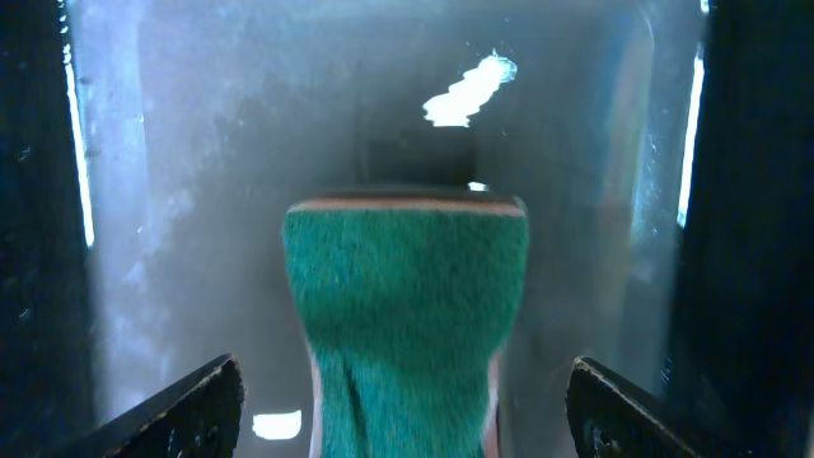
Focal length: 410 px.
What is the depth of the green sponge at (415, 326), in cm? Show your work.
Actual size ≈ 4.5 cm
Edges: (304, 325), (510, 327)
Size in the image = √((510 − 304)² + (327 − 325)²) = 206 px
Depth = focal length × actual size / size in the image = 410 × 4.5 / 206 = 9.0 cm
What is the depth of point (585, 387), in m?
0.086
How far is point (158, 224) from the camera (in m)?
0.121
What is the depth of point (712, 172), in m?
0.106
